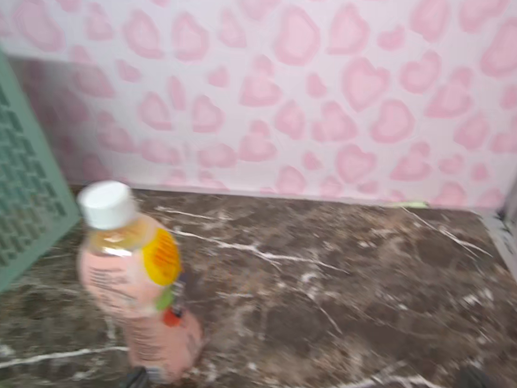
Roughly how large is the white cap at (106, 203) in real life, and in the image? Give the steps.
True size ~ 3.5 cm
Edges: (99, 182), (116, 228)
Apparent size = sqrt((116 - 99)**2 + (228 - 182)**2) = 49 px
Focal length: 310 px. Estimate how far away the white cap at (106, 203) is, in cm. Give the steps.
Depth = focal length * true size / apparent size = 310 * 3.5 / 49 = 22.1 cm
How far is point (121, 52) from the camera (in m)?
0.481
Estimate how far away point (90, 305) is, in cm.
38.9
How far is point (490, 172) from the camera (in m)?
0.552
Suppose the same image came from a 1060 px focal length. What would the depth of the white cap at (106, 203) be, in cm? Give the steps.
Depth = focal length * true size / apparent size = 1060 * 3.5 / 49 = 75.7 cm
